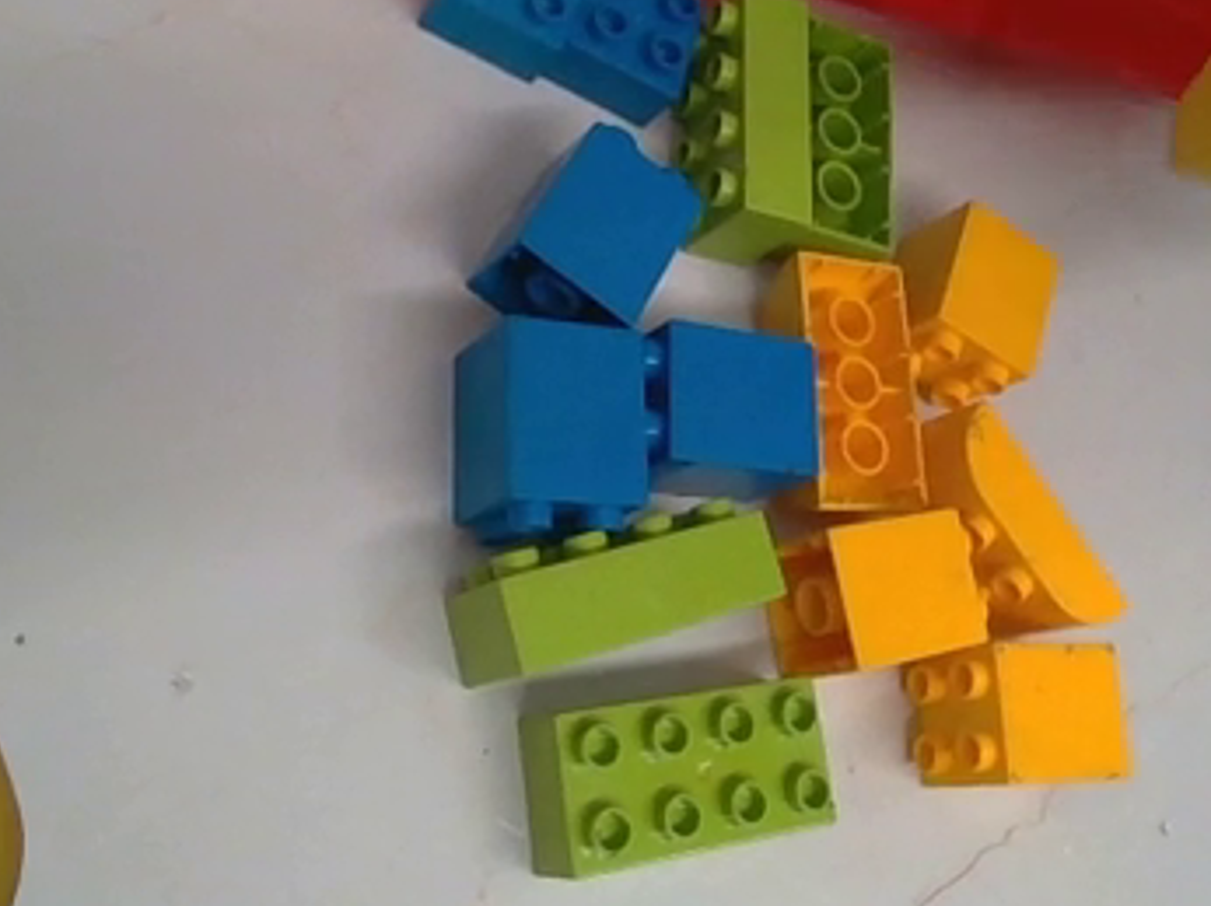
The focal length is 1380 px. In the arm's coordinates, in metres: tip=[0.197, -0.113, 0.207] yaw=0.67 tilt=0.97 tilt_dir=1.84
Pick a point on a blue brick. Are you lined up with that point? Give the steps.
Blue brick: pixel (607, 222)
Where the gripper would land if it went straight down: (174, 842)
Gap right in the picture ≈ 0.068 m
Gap up in the picture ≈ 0.126 m
Picture right, in the arm's axes = (cos(yaw), sin(yaw)) = (cos(0.67), sin(0.67)) = (0.784, 0.621)
Picture up, in the arm's axes = (-sin(yaw), cos(yaw)) = (-0.621, 0.784)
Move = gap right × picture right + gap up × picture up = 0.068 × (0.784, 0.621) + 0.126 × (-0.621, 0.784) = (-0.025, 0.141) m
Target = tip + move = (0.197, -0.113) + (-0.025, 0.141) = (0.172, 0.028) m
Length of the move = √((-0.025)² + 0.141²) = 0.143 m
Lined up (within 0.02 m)? 0.143 ≥ 0.02, so no
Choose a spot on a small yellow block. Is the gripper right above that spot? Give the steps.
Small yellow block: pixel (1002, 711)
Where the gripper would land if it went straight down: (174, 842)
Gap right in the picture ≈ 0.172 m
Gap up in the picture ≈ 0.028 m
Picture right, in the arm's axes = (cos(yaw), sin(yaw)) = (cos(0.67), sin(0.67)) = (0.784, 0.621)
Picture up, in the arm's axes = (-sin(yaw), cos(yaw)) = (-0.621, 0.784)
Move = gap right × picture right + gap up × picture up = 0.172 × (0.784, 0.621) + 0.028 × (-0.621, 0.784) = (0.117, 0.129) m
Target = tip + move = (0.197, -0.113) + (0.117, 0.129) = (0.314, 0.016) m
Length of the move = √(0.117² + 0.129²) = 0.174 m
Lined up (within 0.02 m)? 0.174 ≥ 0.02, so no
